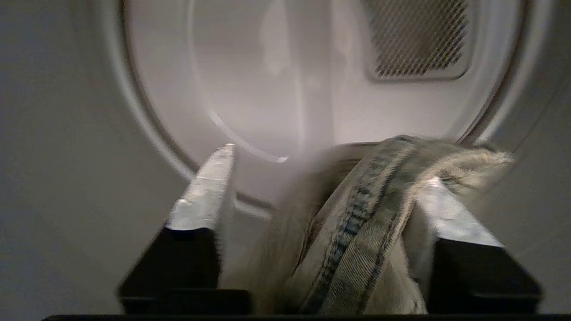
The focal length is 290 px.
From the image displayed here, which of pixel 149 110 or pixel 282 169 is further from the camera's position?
pixel 282 169

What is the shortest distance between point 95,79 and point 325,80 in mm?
359

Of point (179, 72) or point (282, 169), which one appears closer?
point (179, 72)

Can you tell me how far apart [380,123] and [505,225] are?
0.268m

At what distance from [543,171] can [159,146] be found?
642 mm

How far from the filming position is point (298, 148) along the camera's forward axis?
57.5cm

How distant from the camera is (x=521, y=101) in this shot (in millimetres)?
448

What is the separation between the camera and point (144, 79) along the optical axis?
1.601 feet

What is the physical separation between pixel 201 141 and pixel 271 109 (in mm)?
143

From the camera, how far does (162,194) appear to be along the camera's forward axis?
518 mm

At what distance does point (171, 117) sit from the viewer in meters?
0.524

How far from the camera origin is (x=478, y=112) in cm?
48.7

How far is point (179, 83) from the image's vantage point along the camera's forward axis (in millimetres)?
510

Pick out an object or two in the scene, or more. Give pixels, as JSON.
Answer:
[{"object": "mesh vent", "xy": [419, 38]}]

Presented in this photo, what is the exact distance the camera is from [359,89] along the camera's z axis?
1.650 ft

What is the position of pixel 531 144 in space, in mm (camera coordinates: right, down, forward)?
(393, -26, 463)

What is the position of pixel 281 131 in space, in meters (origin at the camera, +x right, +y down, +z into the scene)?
(-0.011, -0.056, 0.560)
